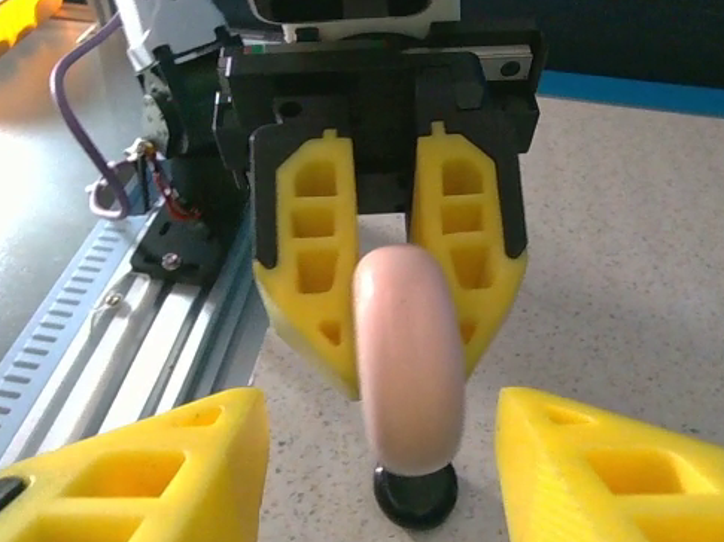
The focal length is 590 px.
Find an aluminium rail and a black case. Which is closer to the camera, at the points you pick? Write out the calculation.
Aluminium rail: at (88, 329), depth ≈ 41.5 cm
Black case: at (417, 495), depth ≈ 32.7 cm
Depths: 32.7 < 41.5
Closer: black case
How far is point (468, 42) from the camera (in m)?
0.173
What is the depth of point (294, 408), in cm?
38.1
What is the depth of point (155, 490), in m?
0.072
